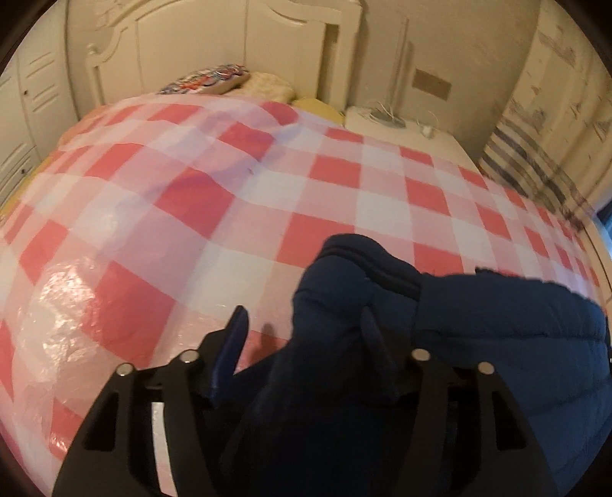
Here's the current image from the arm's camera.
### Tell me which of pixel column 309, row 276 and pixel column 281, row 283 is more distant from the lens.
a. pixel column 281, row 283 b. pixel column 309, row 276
a. pixel column 281, row 283

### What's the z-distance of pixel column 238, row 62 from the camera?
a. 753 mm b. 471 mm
a. 753 mm

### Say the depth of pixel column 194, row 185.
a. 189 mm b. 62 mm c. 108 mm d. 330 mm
a. 189 mm

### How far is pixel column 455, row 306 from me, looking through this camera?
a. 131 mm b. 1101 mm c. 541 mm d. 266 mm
a. 131 mm

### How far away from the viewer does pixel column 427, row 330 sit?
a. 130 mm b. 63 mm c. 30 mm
a. 130 mm

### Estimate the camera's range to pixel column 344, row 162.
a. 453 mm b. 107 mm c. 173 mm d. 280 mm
d. 280 mm

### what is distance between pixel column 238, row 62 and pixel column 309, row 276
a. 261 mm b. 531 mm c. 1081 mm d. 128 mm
c. 1081 mm

